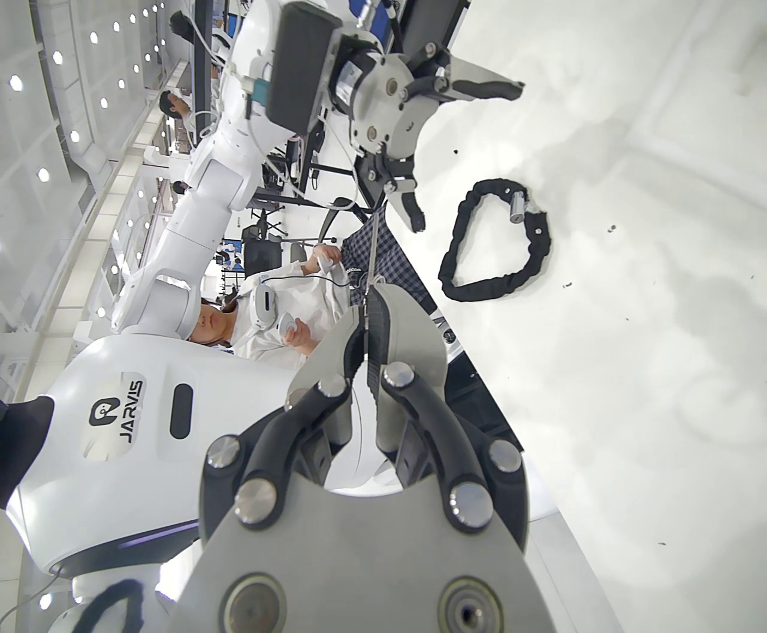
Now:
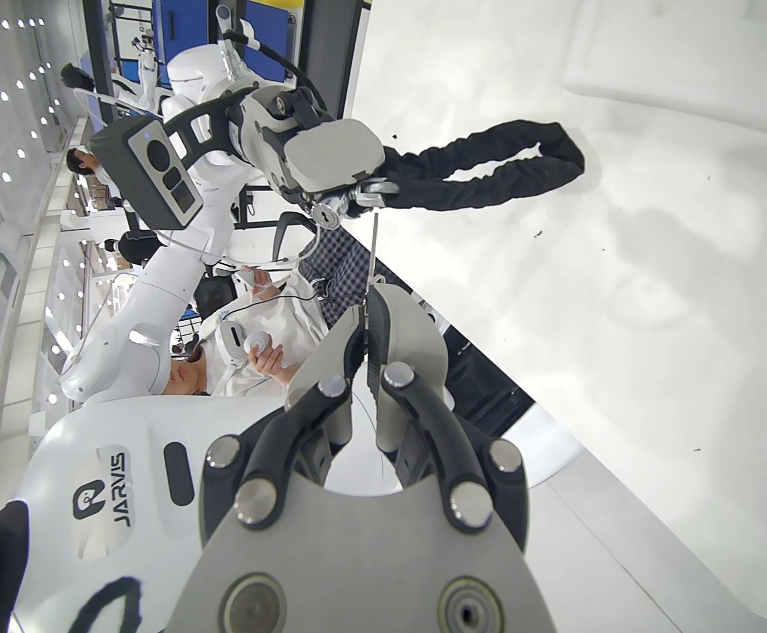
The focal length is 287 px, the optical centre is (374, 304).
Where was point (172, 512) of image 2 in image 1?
[168, 442]
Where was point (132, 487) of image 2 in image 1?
[141, 412]
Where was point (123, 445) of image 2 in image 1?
[144, 375]
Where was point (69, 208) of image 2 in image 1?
[154, 145]
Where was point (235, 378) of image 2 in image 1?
[256, 337]
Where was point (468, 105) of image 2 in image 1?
[533, 139]
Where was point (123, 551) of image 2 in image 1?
[120, 461]
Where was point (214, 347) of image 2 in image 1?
[246, 305]
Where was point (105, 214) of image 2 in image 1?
[184, 157]
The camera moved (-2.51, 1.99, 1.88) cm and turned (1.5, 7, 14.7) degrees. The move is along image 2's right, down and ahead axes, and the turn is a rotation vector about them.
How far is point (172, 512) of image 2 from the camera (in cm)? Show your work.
Match in image 1: (168, 442)
Lens distortion: too large to triangulate
Estimated depth ≈ 24.7 cm
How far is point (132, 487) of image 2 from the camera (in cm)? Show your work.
Match in image 1: (141, 412)
Lens distortion: too large to triangulate
Estimated depth ≈ 24.2 cm
